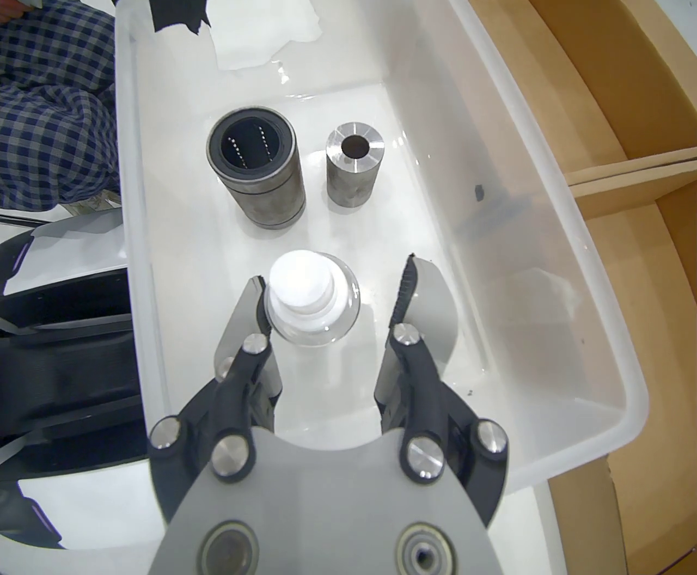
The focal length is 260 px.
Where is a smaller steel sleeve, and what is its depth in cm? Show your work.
Location: (353, 163)
Edges: (355, 122), (355, 207)
Size in pixels = 207 - 122 = 85 px
True size ≈ 5.9 cm
Distance from the camera = focal length * true size / size in pixels = 260 * 5.9 / 85 = 18.0 cm
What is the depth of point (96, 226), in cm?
45.6
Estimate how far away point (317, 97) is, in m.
0.234
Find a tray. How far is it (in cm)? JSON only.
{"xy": [544, 229], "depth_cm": 12.0}
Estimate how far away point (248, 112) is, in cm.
15.1
